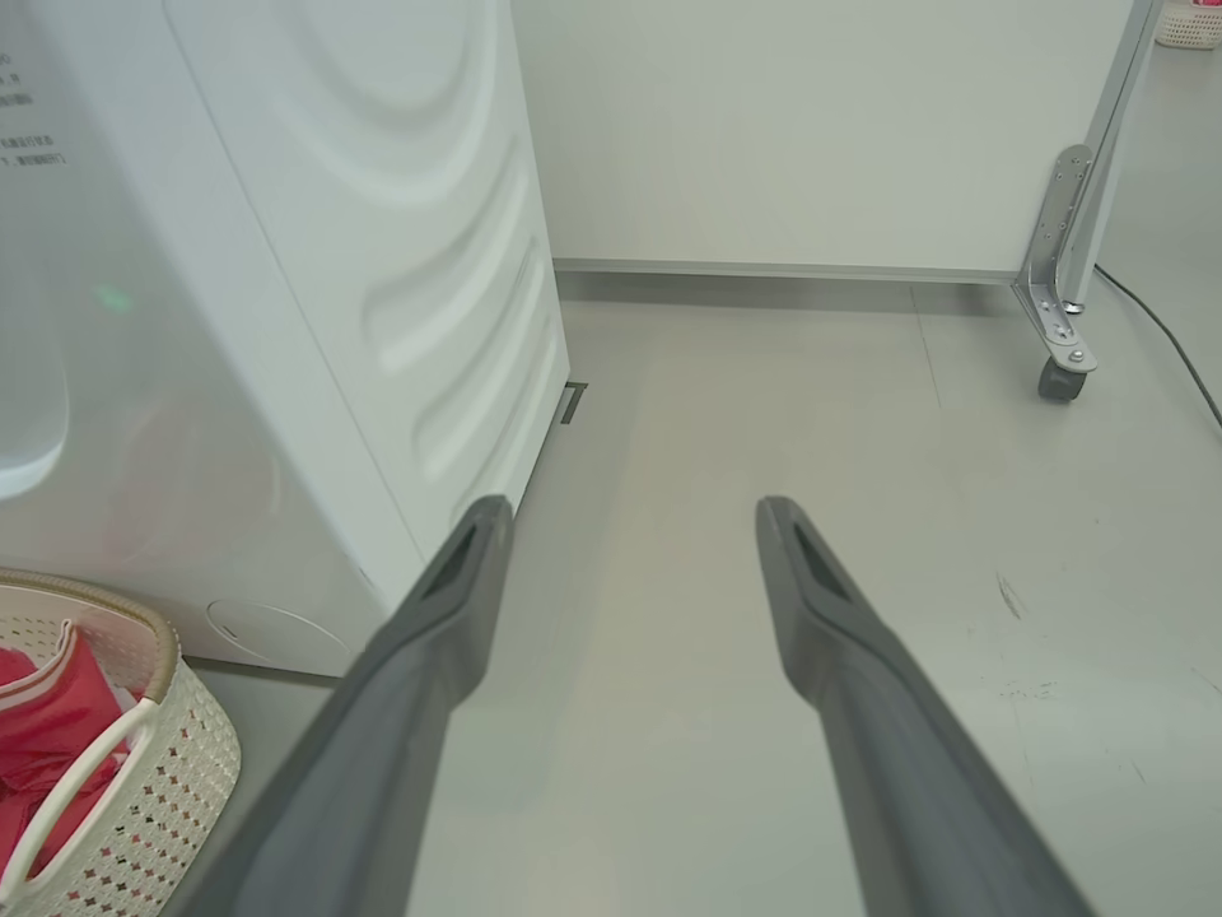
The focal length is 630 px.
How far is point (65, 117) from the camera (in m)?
0.21
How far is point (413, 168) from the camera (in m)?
0.42
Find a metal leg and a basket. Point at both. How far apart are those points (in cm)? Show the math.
Metal leg: at (1071, 361), depth ≈ 72.8 cm
Basket: at (115, 870), depth ≈ 38.7 cm
Offset in the image plane ≈ 95.9 cm
Depth offset = 72.8 − 38.7 = 34.1 cm
Straight-line distance = √(offset in the image plane² + depth offset²) = √(95.9² + 34.1²) = 101.8 cm
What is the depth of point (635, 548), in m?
0.67
